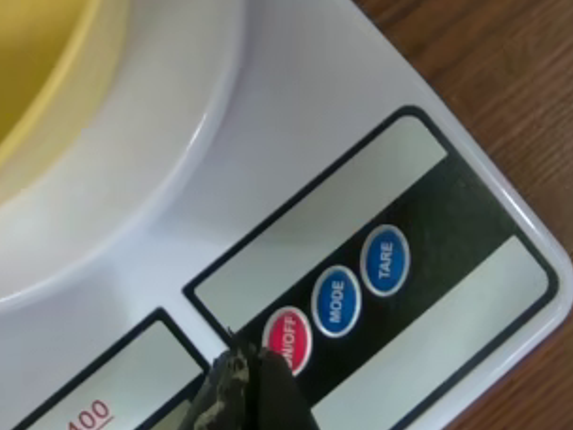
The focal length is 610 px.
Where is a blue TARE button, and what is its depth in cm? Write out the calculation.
Location: (385, 249)
Edges: (385, 225), (385, 295)
Span in pixels = 295 - 225 = 70 px
True span ≈ 1.6 cm
Depth = focal length · true span / span in pixels = 610 · 1.6 / 70 = 13.9 cm
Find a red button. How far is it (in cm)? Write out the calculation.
Location: (289, 329)
Edges: (271, 316), (310, 355)
Span in pixels = √((310 - 271)² + (355 - 316)²) = 55 px
True span ≈ 1.2 cm
Depth = focal length · true span / span in pixels = 610 · 1.2 / 55 = 13.3 cm
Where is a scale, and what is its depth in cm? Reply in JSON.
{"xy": [306, 223], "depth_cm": 13.8}
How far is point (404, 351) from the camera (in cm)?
13.7
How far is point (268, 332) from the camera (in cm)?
13.7
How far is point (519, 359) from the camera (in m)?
0.140
